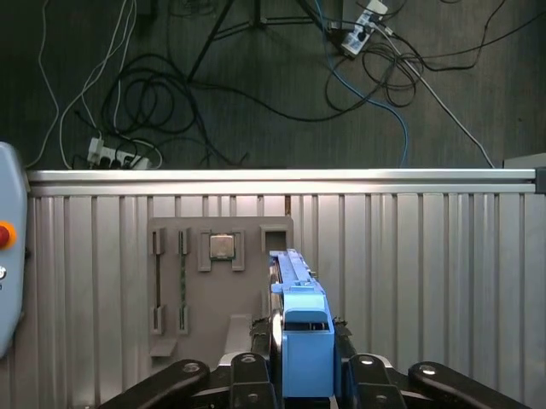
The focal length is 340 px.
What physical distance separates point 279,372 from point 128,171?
424 mm

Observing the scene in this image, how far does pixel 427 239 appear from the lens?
0.50 meters

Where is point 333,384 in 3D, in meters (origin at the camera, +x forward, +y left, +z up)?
(0.126, -0.023, -0.066)

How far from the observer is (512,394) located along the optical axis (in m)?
0.51

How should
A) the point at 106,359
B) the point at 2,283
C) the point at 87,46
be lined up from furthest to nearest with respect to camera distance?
the point at 87,46
the point at 106,359
the point at 2,283

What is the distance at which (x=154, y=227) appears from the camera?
472mm

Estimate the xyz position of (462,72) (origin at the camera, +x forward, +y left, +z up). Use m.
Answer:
(1.360, -0.773, 0.558)

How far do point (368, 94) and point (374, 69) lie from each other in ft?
0.34

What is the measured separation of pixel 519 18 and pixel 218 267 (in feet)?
5.40

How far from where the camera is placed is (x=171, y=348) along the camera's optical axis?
0.46 metres

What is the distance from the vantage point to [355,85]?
1340 mm

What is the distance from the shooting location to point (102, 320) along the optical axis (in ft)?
1.58

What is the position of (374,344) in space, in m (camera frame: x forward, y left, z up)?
(0.498, -0.150, -0.202)

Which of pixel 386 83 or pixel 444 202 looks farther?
pixel 386 83

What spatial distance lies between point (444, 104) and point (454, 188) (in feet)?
3.39

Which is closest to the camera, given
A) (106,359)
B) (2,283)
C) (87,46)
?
(2,283)

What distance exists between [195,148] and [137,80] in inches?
13.78

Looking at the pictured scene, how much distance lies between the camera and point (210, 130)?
1.31 metres

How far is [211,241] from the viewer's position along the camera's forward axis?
46.6 cm

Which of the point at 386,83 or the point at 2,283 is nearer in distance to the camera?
the point at 2,283

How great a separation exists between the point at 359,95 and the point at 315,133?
23.7cm

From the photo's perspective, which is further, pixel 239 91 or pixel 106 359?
pixel 239 91

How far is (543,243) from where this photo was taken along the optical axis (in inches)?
20.01
